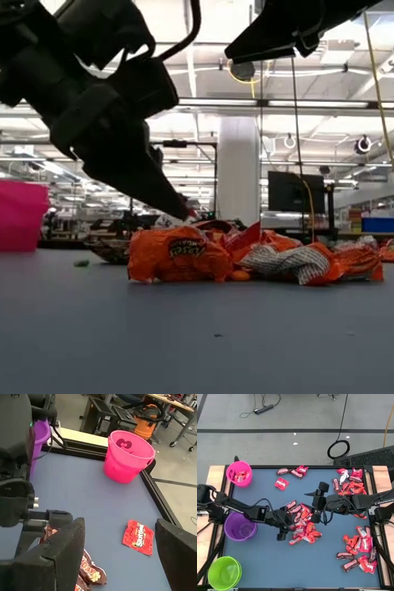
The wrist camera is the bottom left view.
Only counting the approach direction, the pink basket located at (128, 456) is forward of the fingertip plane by 39 cm.
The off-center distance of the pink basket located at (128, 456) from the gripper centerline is 5 cm to the right.
